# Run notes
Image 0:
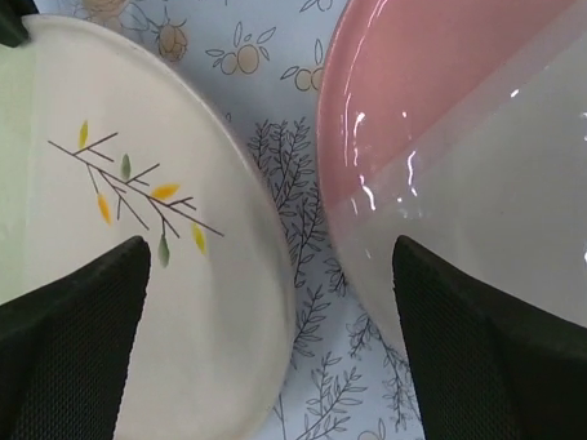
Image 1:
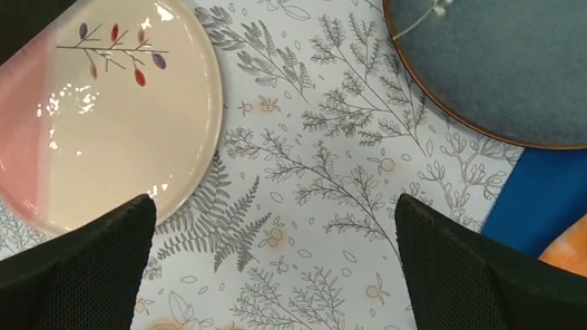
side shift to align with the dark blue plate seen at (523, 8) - Right by 16cm
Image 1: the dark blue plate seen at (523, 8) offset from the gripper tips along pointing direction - 17cm
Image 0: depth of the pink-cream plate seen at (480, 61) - 18cm
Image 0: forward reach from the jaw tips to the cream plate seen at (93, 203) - 5cm
